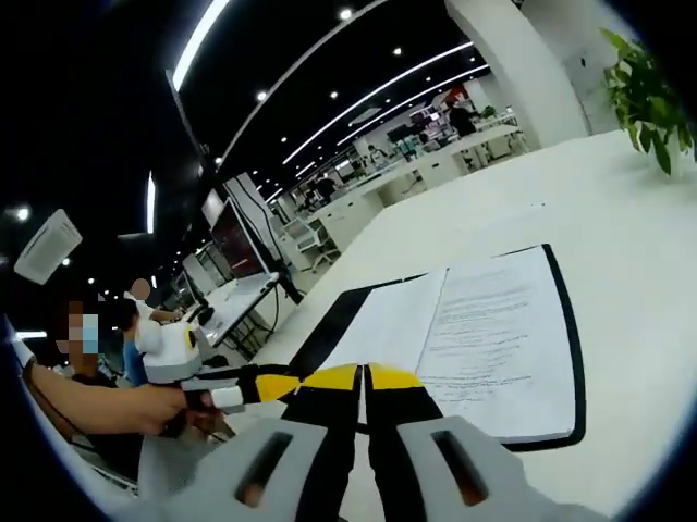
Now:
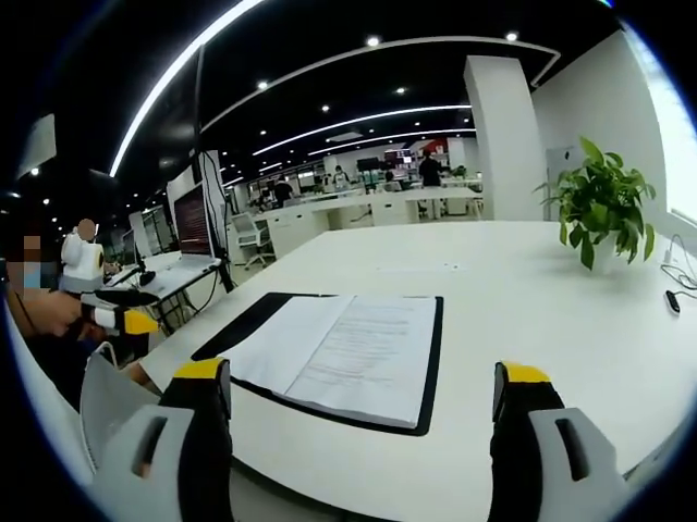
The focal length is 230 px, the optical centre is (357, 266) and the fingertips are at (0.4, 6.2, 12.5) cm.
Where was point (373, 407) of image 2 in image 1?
[518, 423]
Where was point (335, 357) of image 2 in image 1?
[449, 360]
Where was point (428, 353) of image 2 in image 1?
[564, 324]
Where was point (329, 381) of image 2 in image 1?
[451, 397]
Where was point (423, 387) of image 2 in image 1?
[572, 375]
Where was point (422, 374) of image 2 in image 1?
[565, 358]
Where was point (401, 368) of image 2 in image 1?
[538, 355]
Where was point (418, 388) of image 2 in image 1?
[566, 379]
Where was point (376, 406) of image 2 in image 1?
[523, 421]
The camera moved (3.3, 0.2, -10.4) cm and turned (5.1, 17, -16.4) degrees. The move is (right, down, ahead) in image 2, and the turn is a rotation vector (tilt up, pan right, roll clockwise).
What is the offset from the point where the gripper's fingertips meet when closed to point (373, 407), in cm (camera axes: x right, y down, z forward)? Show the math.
In image 1: (518, 423)
Lens distortion: too large to triangulate
Depth ≈ 24.5 cm
Right of the camera ≈ 2.1 cm
Down from the camera ≈ 17.4 cm
From the fingertips = (right, down, depth) - fingertips = (2.1, 17.4, 24.5) - (0.4, 6.2, 12.5) = (1.7, 11.2, 12.0) cm
Would closing now pinch that exact spot? no
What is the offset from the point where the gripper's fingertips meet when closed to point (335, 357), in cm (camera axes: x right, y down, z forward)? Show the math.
In image 1: (449, 360)
Lens distortion: too large to triangulate
Depth ≈ 34.9 cm
Right of the camera ≈ -3.4 cm
Down from the camera ≈ 14.6 cm
From the fingertips = (right, down, depth) - fingertips = (-3.4, 14.6, 34.9) - (0.4, 6.2, 12.5) = (-3.8, 8.4, 22.4) cm
Would closing now pinch that exact spot? no
